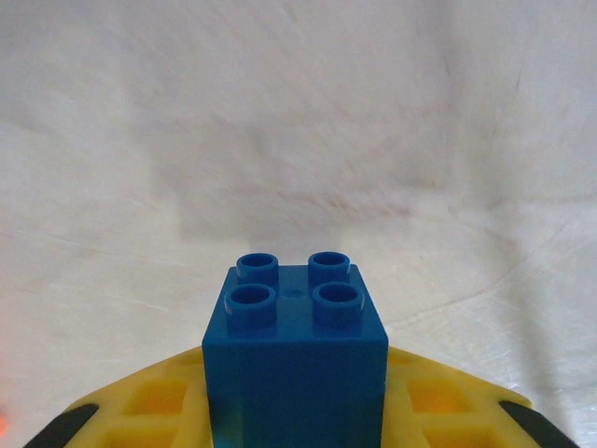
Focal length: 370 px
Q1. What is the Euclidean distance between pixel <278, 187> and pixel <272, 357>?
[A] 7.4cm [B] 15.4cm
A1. [A]

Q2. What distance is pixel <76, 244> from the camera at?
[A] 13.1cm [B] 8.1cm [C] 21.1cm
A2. [A]

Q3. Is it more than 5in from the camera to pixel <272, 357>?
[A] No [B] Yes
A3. [A]

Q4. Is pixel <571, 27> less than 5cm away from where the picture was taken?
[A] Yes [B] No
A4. [B]

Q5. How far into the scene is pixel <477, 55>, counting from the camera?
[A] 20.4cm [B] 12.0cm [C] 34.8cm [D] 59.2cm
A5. [B]

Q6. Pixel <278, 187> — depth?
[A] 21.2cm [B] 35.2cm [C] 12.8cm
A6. [C]

